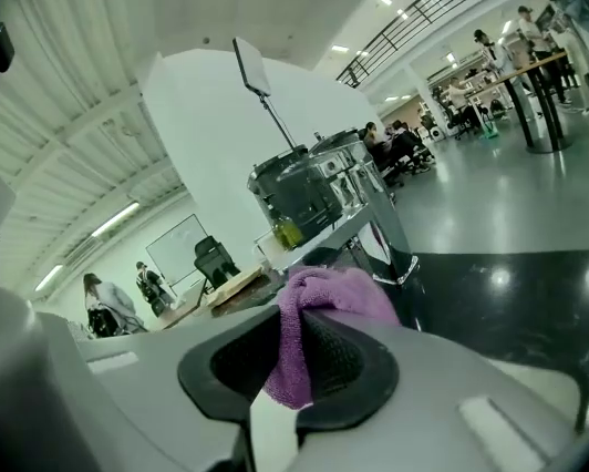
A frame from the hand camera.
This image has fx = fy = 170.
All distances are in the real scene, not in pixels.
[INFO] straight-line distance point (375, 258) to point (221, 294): 42.5 centimeters.
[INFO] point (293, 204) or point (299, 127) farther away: Point (299, 127).
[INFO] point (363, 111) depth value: 268.9 centimeters.
